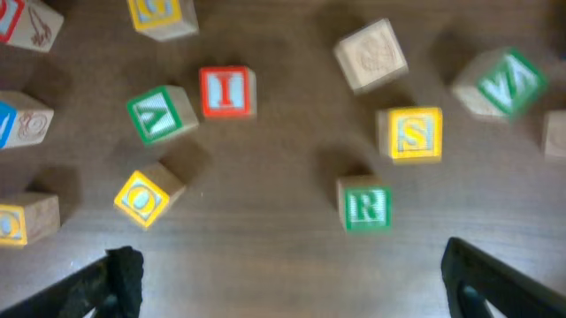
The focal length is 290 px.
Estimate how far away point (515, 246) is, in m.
0.220
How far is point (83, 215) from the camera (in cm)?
23.6
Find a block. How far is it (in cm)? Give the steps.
Position in the image: (162, 111)
Endpoints: (135, 126), (189, 101)
Span in the image = sqrt((189 - 135)**2 + (126 - 101)**2) = 60 px
Physical span ~ 4.0 cm
Distance from the camera = focal length * physical span / span in the image = 290 * 4.0 / 60 = 19.3 cm
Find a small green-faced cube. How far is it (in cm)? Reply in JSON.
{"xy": [500, 84], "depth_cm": 17.1}
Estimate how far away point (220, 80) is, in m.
0.181
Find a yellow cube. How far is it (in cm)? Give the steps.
Position in the image: (409, 124)
Endpoints: (409, 108), (411, 161)
Span in the image = sqrt((411 - 409)**2 + (161 - 108)**2) = 53 px
Physical span ~ 3.4 cm
Distance from the camera = focal length * physical span / span in the image = 290 * 3.4 / 53 = 18.6 cm
